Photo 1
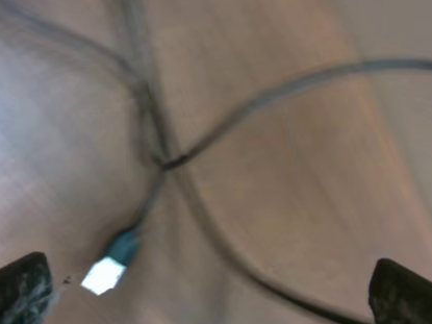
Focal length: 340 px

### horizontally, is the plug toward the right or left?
Left

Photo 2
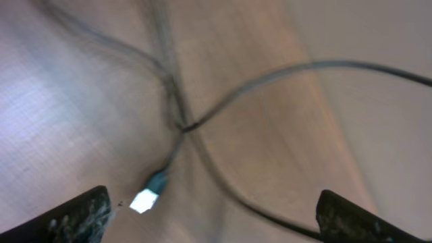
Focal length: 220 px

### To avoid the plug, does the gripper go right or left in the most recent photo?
Right

